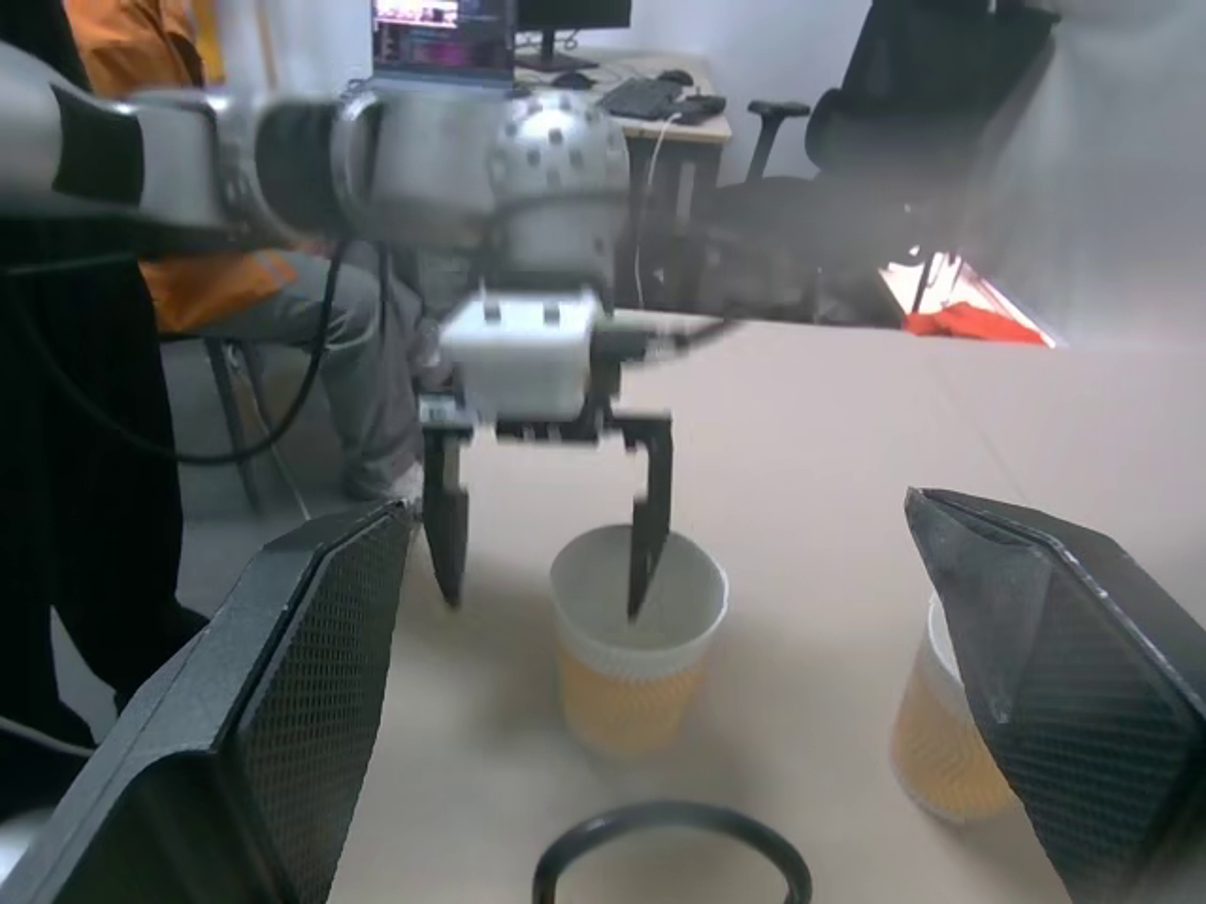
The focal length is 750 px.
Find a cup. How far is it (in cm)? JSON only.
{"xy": [630, 673], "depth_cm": 28.3}
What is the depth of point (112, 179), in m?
0.30
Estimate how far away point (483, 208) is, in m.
0.28
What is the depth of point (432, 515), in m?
0.29
